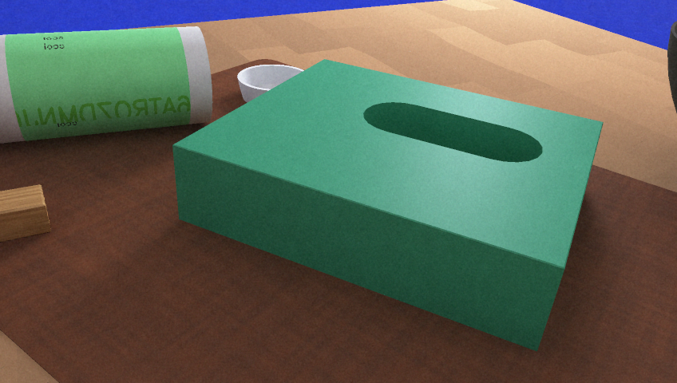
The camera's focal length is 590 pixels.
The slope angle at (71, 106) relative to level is 87°.
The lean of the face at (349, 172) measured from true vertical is 90°.
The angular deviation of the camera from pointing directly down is 59°.
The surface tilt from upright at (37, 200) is 89°.
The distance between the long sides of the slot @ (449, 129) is 4.8 cm.
